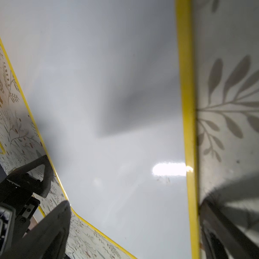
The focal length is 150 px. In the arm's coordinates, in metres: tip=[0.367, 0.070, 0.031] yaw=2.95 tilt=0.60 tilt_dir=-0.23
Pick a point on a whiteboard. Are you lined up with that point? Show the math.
Whiteboard: pixel (114, 89)
Spot straight below the gripper: (155, 184)
Gap right in the image ≈ -0.034 m
Gap up in the image ≈ 0.065 m
Image right, in the arm's axes = (cos(yaw), sin(yaw)) = (cos(2.95), sin(2.95)) = (-0.982, 0.190)
Image up, in the arm's axes = (-sin(yaw), cos(yaw)) = (-0.190, -0.982)
Move = gap right · image right + gap up · image up = -0.034 · (-0.982, 0.190) + 0.065 · (-0.190, -0.982) = (0.021, -0.070) m
Target = tip + move = (0.367, 0.070) + (0.021, -0.070) = (0.388, 0.000) m
Length of the move = √(0.021² + (-0.070)²) = 0.073 m
Lined up (within 0.02 m)? 0.073 ≥ 0.02, so no
